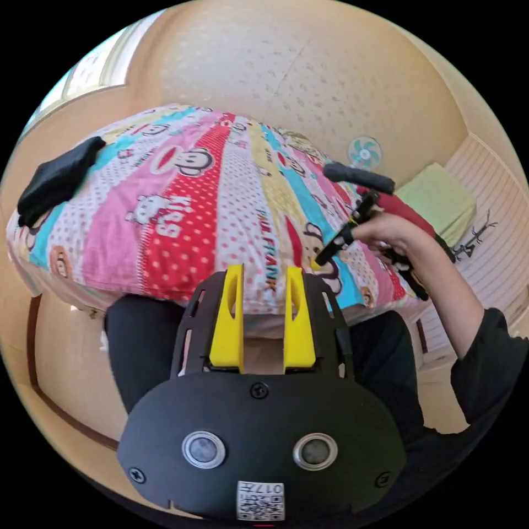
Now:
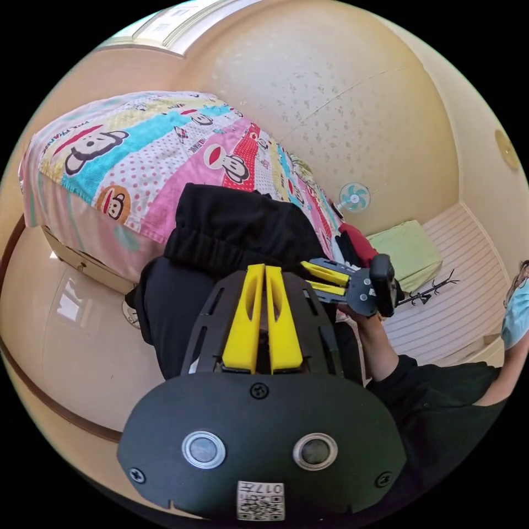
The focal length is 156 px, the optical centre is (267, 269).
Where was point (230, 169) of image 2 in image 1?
[186, 165]
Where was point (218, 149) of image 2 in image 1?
[172, 149]
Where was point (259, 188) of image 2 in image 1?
[230, 171]
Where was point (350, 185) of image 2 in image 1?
[354, 141]
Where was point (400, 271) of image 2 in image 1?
[438, 224]
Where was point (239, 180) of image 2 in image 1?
[198, 172]
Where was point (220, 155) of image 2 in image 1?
[174, 155]
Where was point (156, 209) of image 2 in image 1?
[87, 254]
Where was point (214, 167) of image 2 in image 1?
[162, 171]
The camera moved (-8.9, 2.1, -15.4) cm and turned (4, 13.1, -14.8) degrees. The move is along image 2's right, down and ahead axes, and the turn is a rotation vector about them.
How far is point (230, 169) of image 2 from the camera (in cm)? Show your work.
Match in image 1: (186, 165)
Lens distortion: too large to triangulate
Depth by eye ~ 44.8 cm
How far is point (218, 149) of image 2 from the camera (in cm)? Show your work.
Match in image 1: (172, 149)
Lens distortion: too large to triangulate
Depth by eye ~ 47.2 cm
